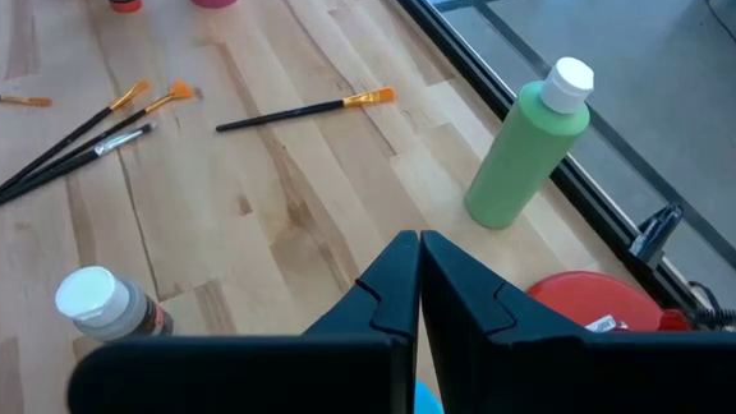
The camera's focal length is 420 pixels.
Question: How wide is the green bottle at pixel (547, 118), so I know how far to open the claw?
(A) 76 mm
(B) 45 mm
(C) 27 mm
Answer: (B)

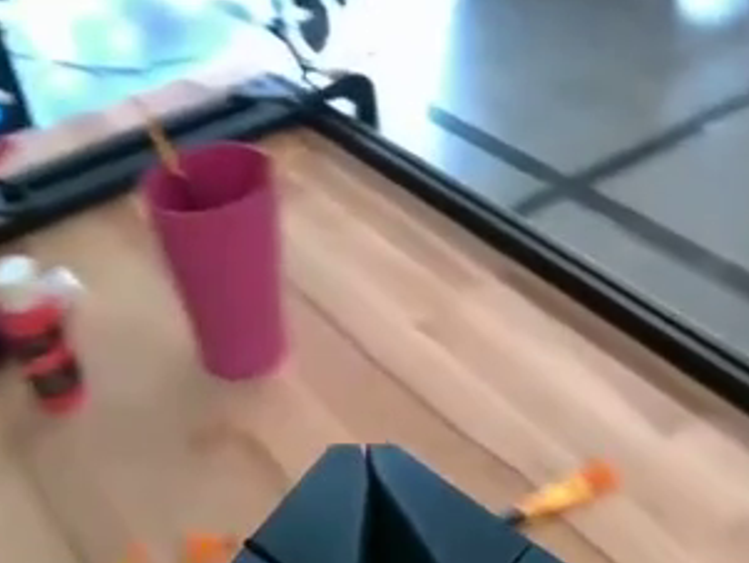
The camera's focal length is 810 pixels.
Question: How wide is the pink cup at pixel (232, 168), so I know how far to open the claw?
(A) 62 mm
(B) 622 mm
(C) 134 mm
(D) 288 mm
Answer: (A)

